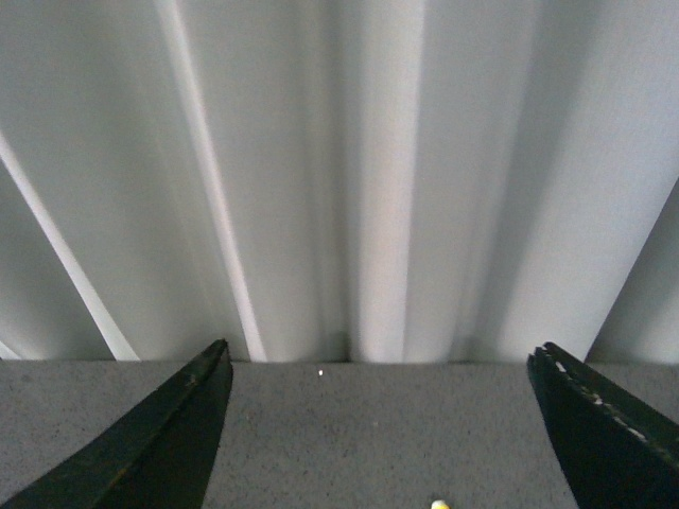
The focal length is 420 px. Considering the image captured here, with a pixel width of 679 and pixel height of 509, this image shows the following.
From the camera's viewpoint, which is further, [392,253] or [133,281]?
[133,281]

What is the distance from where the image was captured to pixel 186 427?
0.08 m

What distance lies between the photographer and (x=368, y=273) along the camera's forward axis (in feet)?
1.34

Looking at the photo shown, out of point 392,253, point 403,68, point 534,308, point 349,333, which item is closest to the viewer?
point 403,68

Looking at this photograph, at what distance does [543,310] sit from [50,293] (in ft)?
1.83

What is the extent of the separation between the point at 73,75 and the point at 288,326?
0.30 metres

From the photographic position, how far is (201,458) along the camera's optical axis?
84mm

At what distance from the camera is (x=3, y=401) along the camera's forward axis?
0.46 meters

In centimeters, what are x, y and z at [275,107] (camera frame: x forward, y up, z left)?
(31.9, 11.5, 4.9)

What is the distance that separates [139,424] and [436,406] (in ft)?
1.31

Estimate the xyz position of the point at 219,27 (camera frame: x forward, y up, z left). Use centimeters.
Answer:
(26.5, 14.7, 7.6)

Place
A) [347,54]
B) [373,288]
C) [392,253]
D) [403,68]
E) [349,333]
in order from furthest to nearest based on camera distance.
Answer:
[349,333] → [373,288] → [392,253] → [347,54] → [403,68]

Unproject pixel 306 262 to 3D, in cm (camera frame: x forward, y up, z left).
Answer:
(42.9, -0.3, 3.4)

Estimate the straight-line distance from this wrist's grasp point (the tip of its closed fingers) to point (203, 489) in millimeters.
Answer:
46

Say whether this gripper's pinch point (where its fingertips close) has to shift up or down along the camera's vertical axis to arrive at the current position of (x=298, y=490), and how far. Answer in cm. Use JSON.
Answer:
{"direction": "down", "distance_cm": 18.1}

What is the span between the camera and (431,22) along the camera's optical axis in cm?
25.7

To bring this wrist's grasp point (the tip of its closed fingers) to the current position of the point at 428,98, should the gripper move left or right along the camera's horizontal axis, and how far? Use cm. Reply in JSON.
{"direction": "right", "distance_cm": 5.3}

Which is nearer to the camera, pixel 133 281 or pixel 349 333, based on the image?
pixel 133 281

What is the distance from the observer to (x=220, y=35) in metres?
0.27

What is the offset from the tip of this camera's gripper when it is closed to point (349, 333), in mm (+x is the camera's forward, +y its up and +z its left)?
(409, -66, -3)

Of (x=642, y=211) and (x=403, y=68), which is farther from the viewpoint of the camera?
(x=642, y=211)

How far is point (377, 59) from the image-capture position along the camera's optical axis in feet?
0.91

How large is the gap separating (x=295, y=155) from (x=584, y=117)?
0.736 ft

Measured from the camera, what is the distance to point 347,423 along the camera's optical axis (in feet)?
1.37

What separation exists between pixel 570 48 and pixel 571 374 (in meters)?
0.30

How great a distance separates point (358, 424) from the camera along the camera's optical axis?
16.35 inches

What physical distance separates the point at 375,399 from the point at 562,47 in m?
0.35
